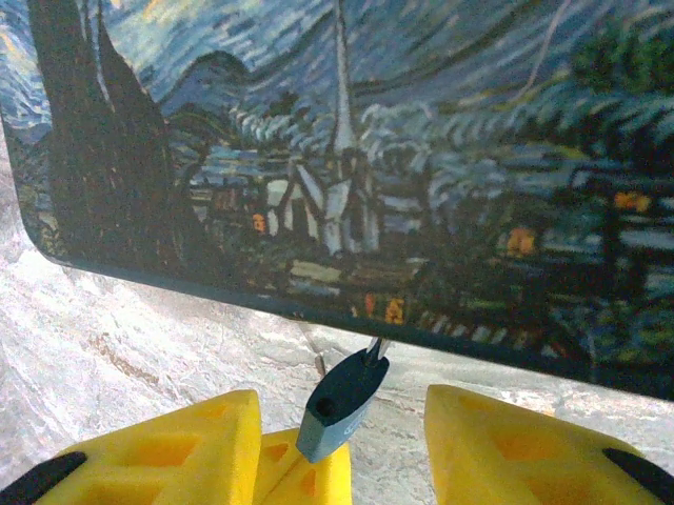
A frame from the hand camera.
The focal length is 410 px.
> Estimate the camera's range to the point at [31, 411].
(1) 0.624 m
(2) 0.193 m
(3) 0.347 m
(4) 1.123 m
3
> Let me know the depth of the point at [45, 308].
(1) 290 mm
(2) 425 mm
1
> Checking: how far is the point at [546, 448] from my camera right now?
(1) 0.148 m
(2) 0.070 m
2
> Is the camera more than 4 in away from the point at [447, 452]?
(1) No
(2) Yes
1
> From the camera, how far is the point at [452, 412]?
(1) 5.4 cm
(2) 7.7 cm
2
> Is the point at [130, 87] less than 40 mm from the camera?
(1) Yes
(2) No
2
